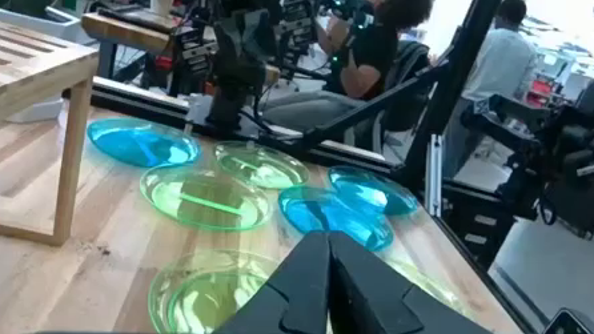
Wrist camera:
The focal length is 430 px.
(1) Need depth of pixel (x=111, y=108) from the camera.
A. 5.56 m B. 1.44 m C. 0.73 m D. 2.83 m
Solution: C.
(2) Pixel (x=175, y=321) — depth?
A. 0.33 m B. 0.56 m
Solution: A.
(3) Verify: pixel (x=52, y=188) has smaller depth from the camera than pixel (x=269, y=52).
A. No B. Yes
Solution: B.
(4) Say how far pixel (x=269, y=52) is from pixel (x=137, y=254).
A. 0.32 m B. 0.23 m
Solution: A.
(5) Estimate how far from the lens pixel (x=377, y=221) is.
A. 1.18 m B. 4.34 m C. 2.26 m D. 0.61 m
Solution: D.
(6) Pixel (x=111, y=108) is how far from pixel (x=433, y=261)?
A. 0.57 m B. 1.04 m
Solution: A.
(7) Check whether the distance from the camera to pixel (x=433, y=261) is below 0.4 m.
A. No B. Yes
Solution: A.
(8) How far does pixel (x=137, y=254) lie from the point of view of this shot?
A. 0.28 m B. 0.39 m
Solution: B.
